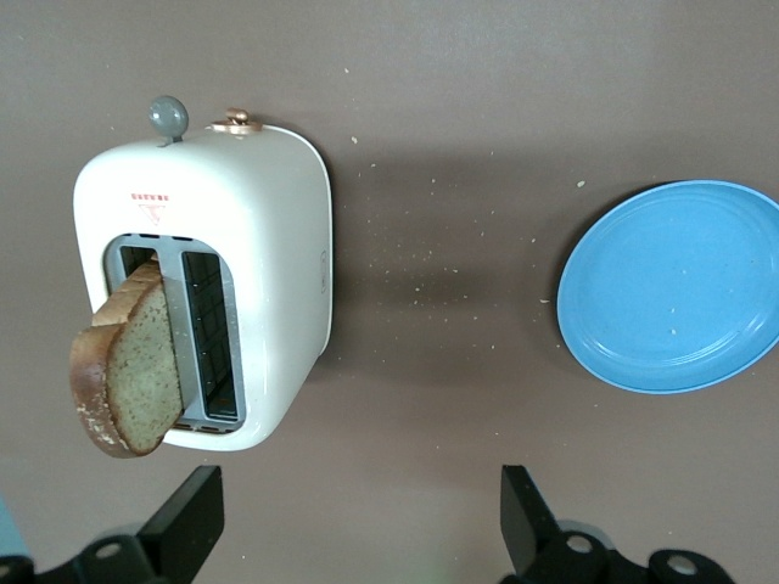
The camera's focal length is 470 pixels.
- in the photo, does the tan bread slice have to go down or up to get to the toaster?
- Up
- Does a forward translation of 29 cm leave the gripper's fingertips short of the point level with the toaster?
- No
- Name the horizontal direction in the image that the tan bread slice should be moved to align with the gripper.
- Right
